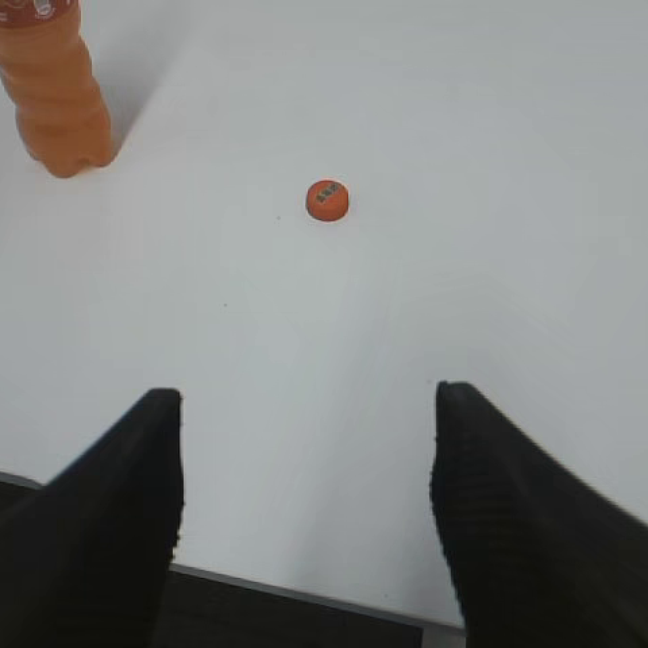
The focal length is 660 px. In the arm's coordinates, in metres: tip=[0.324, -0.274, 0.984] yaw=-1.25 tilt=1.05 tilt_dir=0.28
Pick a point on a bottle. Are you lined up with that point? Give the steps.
Bottle: at (38, 50)
Spot straight below the gripper: (277, 640)
Offset right in the picture ≈ -0.144 m
Offset up in the picture ≈ 0.294 m
Picture right, in the arm's axes = (cos(yaw), sin(yaw)) = (cos(-1.25), sin(-1.25)) = (0.315, -0.949)
Picture up, in the arm's axes = (-sin(yaw), cos(yaw)) = (0.949, 0.315)
Move = offset right × picture right + offset up × picture up = -0.144 × (0.315, -0.949) + 0.294 × (0.949, 0.315) = (0.234, 0.229) m
Target = tip + move = (0.324, -0.274) + (0.234, 0.229) = (0.558, -0.045) m
Distance to move = √(0.234² + 0.229²) = 0.327 m
Lined up (within 0.02 m)? 0.327 ≥ 0.02, so no
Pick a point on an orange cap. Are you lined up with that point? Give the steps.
Orange cap: at (326, 196)
Spot straight below the gripper: (277, 640)
Offset right in the picture ≈ 0.029 m
Offset up in the picture ≈ 0.261 m
Picture right, in the arm's axes = (cos(yaw), sin(yaw)) = (cos(-1.25), sin(-1.25)) = (0.315, -0.949)
Picture up, in the arm's axes = (-sin(yaw), cos(yaw)) = (0.949, 0.315)
Move = offset right × picture right + offset up × picture up = 0.029 × (0.315, -0.949) + 0.261 × (0.949, 0.315) = (0.257, 0.055) m
Target = tip + move = (0.324, -0.274) + (0.257, 0.055) = (0.581, -0.219) m
Distance to move = √(0.257² + 0.055²) = 0.263 m
Lined up (within 0.02 m)? 0.263 ≥ 0.02, so no
